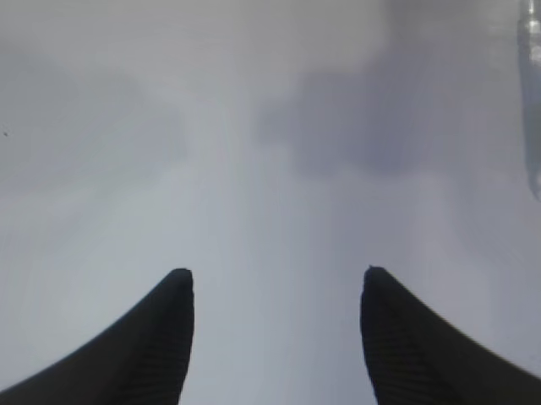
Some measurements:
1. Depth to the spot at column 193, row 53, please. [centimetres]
24.4 centimetres
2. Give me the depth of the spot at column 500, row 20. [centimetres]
26.2 centimetres
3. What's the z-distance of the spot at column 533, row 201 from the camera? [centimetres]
26.9 centimetres
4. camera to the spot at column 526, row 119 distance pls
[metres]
0.267 metres
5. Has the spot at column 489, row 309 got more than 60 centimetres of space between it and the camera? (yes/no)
No
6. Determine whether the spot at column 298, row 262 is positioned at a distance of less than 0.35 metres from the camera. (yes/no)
Yes
